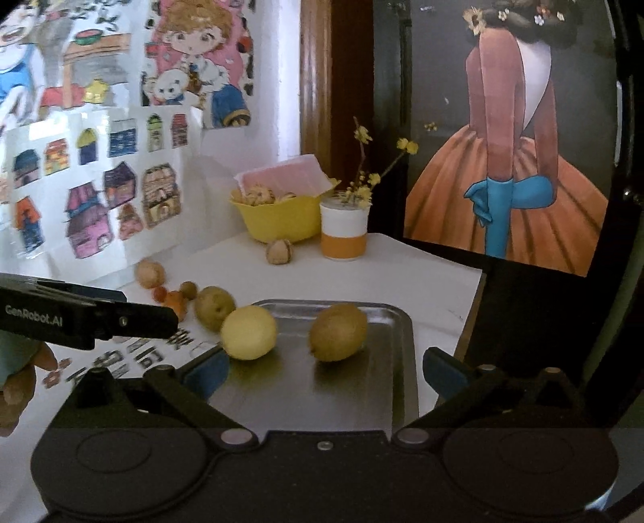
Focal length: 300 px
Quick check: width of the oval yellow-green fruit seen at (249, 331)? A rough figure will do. Looks like 6 cm.
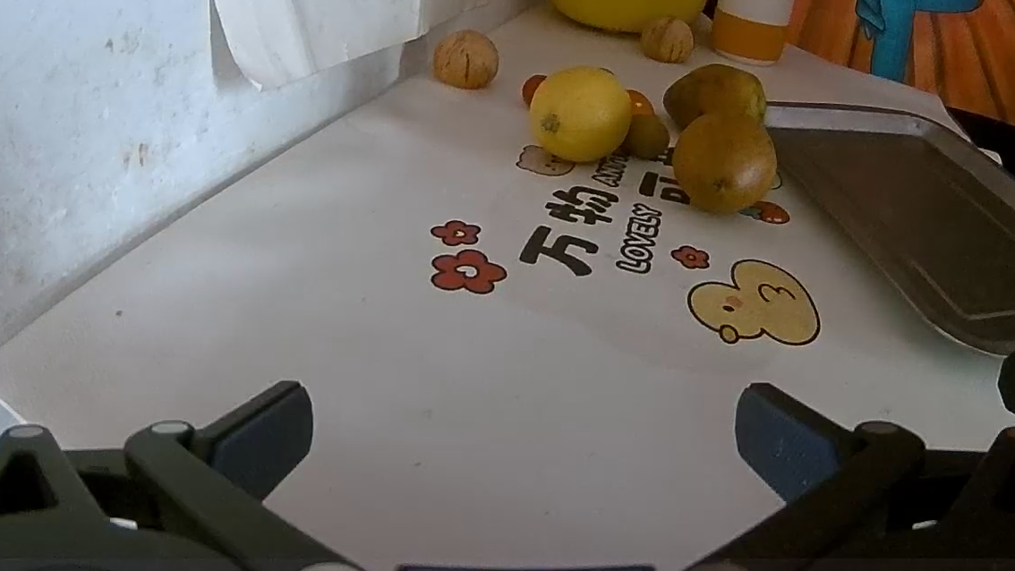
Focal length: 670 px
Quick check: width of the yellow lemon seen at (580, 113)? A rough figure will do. Looks like 6 cm.
